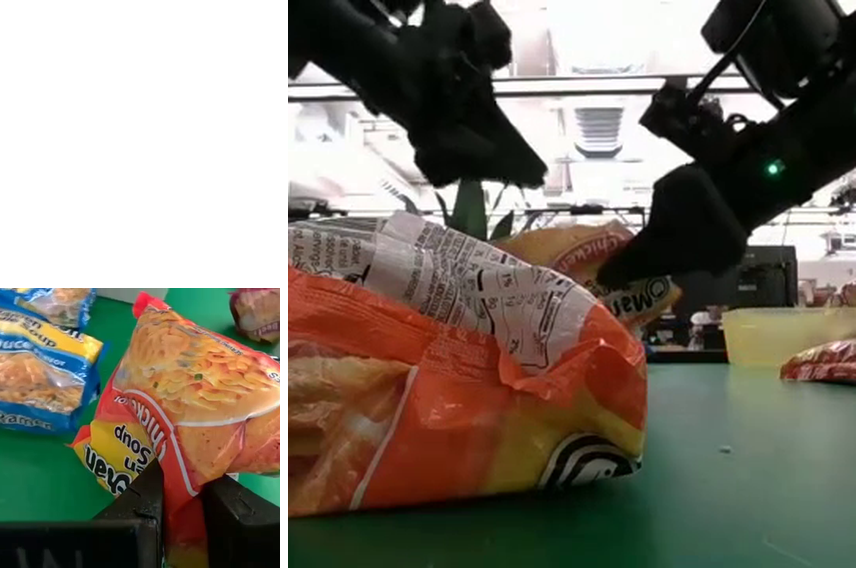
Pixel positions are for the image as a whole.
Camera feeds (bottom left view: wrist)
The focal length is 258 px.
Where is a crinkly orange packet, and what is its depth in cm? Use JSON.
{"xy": [223, 413], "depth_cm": 8.1}
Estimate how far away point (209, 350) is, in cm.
9.5
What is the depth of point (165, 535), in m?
0.083
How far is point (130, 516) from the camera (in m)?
0.061
